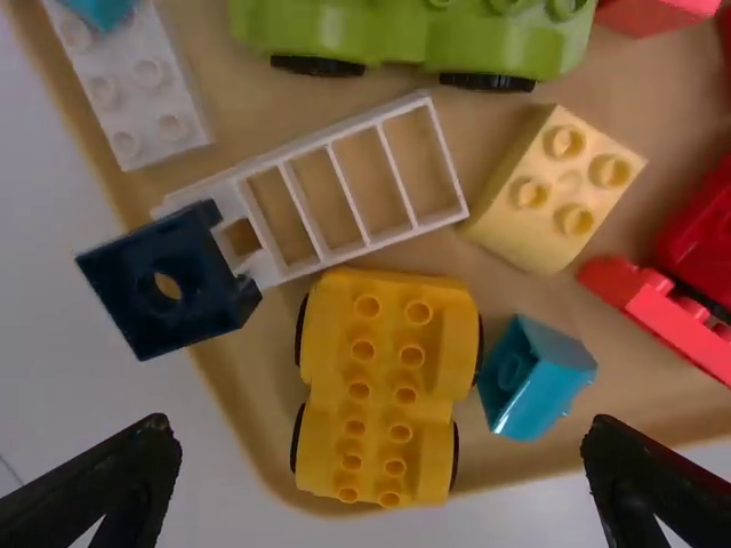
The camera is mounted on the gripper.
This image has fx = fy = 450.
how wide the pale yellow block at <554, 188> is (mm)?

I'd estimate 35 millimetres.

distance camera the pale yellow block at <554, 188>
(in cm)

About 13.0 centimetres.

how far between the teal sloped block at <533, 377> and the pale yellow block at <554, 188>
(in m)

About 0.061 metres, straight-line.

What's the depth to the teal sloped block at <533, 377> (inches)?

Roughly 5.8 inches.

